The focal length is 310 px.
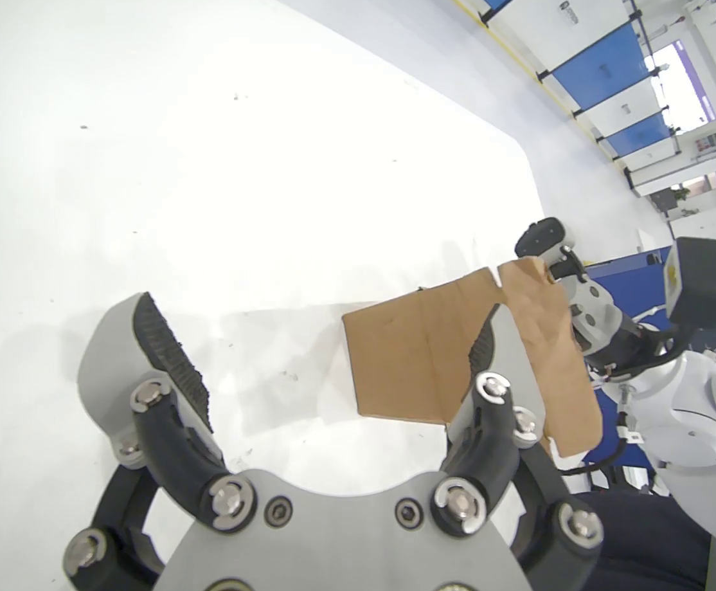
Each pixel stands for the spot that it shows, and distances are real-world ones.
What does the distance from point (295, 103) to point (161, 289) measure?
0.205 meters

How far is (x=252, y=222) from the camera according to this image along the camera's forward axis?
0.222m

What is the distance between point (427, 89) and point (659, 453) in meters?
0.507

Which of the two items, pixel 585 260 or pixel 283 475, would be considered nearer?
pixel 283 475

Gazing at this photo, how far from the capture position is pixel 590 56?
3.287m

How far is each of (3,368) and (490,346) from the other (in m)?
0.212

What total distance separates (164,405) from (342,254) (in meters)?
0.212

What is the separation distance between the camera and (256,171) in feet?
0.760

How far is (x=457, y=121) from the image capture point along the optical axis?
470 mm

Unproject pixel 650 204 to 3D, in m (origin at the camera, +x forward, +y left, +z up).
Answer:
(5.769, -5.558, 1.720)

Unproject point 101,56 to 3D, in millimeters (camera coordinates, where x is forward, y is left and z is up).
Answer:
(176, 165, 154)

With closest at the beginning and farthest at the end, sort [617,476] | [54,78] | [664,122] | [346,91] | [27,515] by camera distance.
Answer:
[27,515]
[54,78]
[346,91]
[617,476]
[664,122]

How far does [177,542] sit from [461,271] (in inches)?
14.25

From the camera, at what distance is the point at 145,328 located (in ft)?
0.267

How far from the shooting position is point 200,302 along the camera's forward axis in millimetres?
188

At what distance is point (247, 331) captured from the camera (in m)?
0.203

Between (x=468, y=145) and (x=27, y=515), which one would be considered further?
(x=468, y=145)

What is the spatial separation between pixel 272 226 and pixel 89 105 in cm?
13.3

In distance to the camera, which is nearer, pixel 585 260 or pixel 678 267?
pixel 678 267

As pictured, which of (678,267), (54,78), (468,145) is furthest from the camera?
(468,145)

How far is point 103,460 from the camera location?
14.1 centimetres

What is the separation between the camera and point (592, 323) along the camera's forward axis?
0.930 ft

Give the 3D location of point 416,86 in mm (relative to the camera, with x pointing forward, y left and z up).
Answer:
(413, -79, 282)
